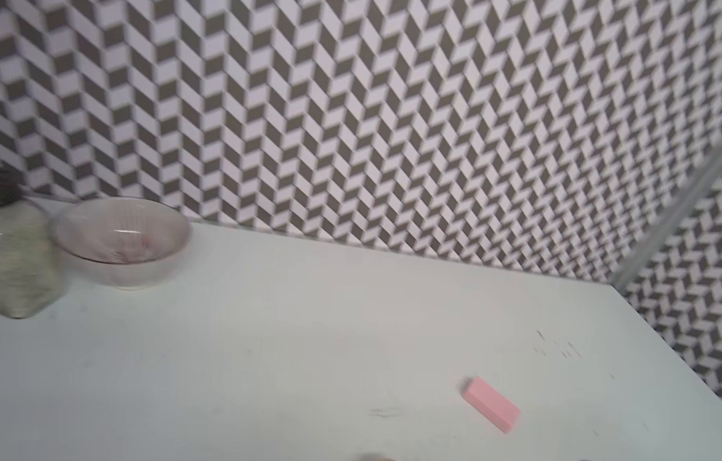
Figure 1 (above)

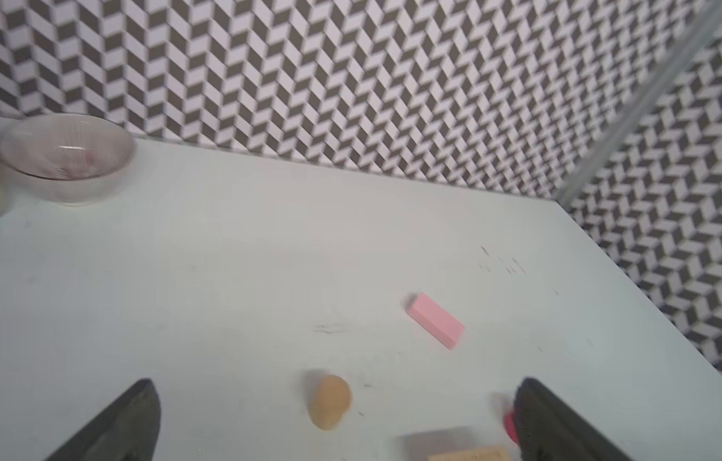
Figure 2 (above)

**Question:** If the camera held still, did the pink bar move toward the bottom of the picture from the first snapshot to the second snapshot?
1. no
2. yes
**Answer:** 1. no

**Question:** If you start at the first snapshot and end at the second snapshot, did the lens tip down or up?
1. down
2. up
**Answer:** 1. down

